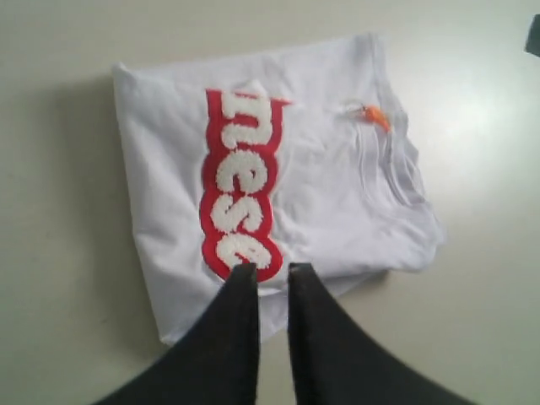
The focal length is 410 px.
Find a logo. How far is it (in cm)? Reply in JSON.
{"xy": [240, 194], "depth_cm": 35.5}
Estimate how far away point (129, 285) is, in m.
0.324
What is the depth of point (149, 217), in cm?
31.8
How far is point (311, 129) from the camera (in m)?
0.384
